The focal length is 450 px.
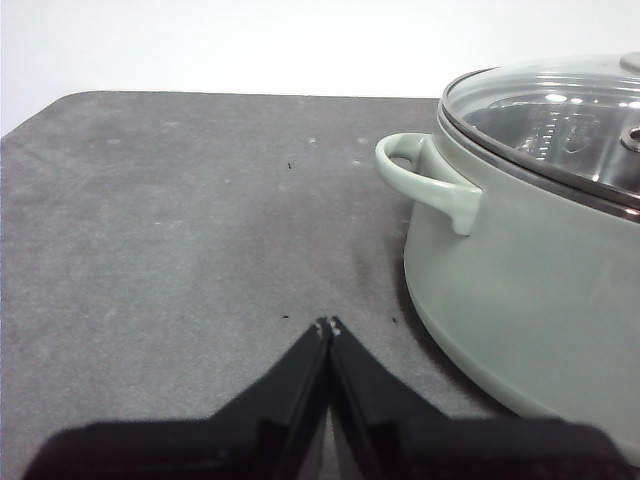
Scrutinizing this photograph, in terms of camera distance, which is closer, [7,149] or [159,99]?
[7,149]

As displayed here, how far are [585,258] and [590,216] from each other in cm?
1.8

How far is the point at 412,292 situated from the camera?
0.288 metres

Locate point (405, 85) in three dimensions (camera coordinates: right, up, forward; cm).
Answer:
(12.9, 25.8, 75.6)

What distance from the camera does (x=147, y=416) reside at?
9.49 inches

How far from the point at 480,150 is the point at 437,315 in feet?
0.321

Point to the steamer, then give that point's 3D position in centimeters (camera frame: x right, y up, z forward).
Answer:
(530, 300), at (8.9, -2.6, 20.1)

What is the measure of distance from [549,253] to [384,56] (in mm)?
619

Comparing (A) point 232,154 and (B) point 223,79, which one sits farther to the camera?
(B) point 223,79

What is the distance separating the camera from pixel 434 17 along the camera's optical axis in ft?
2.299

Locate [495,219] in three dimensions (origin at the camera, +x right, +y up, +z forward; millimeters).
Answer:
(74, 9, 201)

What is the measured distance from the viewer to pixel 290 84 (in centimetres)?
74.2

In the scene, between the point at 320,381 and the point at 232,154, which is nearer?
the point at 320,381

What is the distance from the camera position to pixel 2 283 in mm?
325

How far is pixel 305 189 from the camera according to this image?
466mm

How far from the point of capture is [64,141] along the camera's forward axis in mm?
547

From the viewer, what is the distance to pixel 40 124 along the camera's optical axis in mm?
595

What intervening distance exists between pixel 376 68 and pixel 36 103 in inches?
21.63
